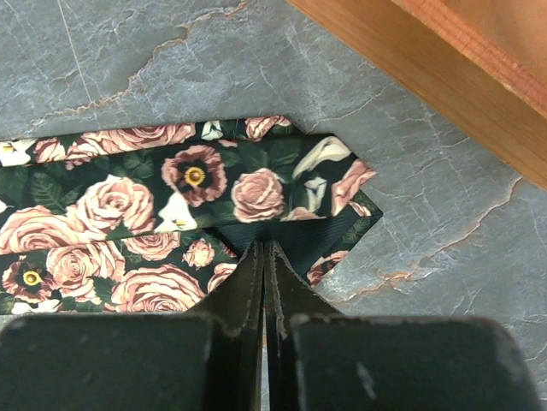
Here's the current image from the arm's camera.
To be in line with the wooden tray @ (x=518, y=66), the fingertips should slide 0.067 m to the right.
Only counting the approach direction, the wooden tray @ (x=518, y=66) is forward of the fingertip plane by 0.008 m.
